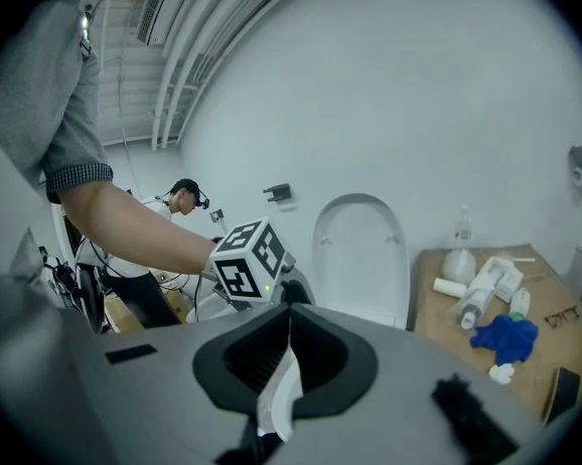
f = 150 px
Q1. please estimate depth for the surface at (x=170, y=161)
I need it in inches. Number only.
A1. 80.4

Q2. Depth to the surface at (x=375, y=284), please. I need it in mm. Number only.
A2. 525

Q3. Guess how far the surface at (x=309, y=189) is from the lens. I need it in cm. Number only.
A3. 89.4

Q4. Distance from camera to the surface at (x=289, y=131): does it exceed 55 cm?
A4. yes

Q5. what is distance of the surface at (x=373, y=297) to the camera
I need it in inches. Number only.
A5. 21.1

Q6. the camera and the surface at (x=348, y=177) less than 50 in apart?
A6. yes

